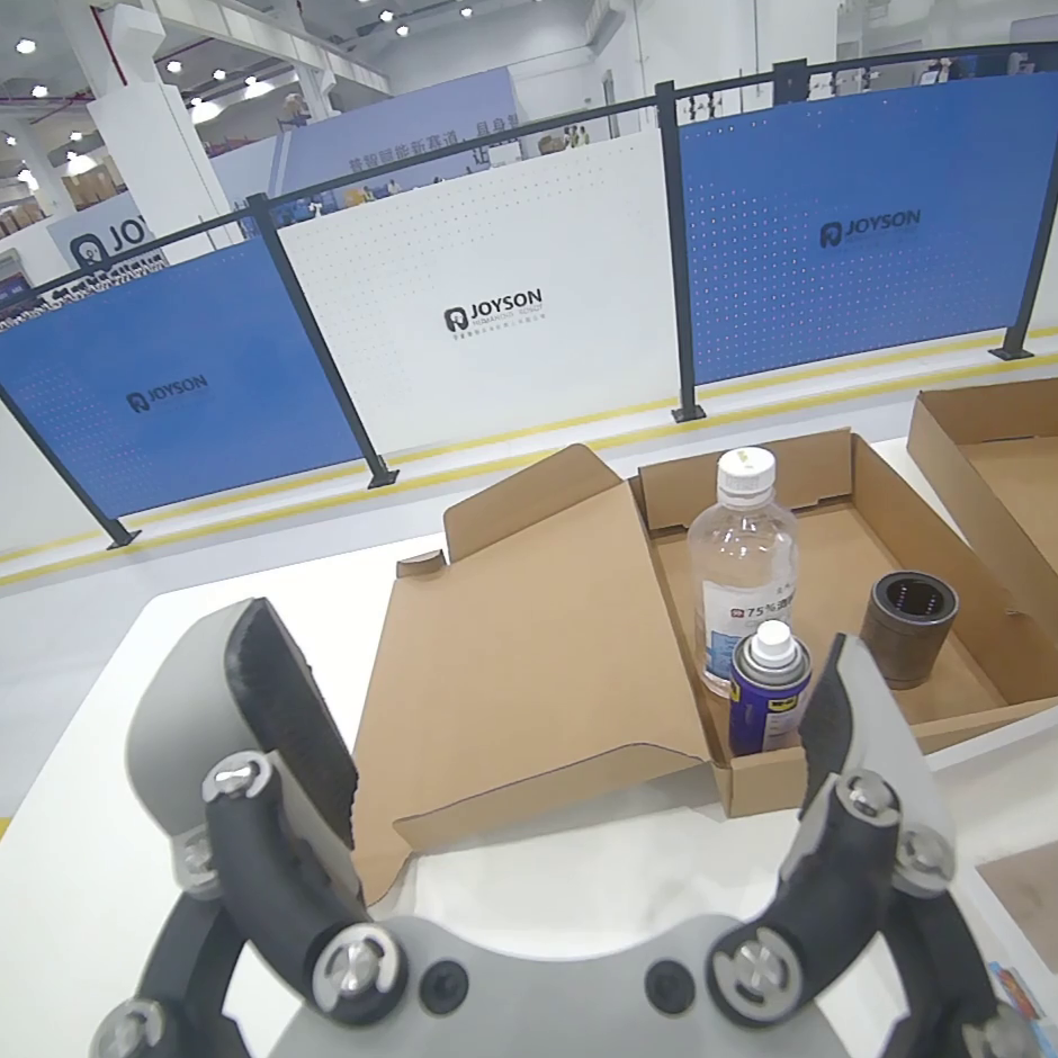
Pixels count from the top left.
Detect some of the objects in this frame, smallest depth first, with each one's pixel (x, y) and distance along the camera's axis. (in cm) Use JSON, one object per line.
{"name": "blue spray can", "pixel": [771, 669], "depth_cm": 29.3}
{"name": "clear plastic bottle", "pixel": [743, 550], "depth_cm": 30.8}
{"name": "dark metal cylinder", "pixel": [909, 616], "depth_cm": 33.4}
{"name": "open cardboard box", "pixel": [529, 669], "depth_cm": 41.1}

